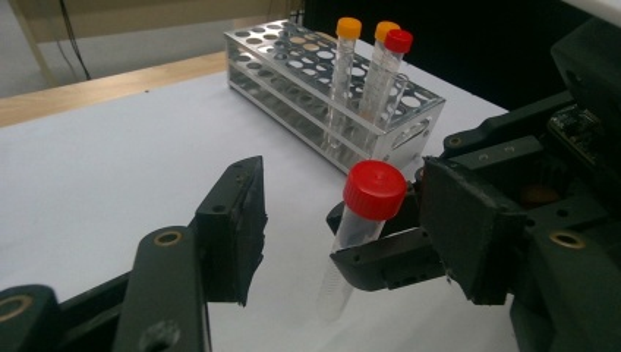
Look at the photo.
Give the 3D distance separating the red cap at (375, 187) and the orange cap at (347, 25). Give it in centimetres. ~21.5 cm.
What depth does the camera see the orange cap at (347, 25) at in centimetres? ~27.6 cm.
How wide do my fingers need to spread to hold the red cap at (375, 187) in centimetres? ~1.9 cm.
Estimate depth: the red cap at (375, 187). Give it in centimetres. ~10.8 cm.
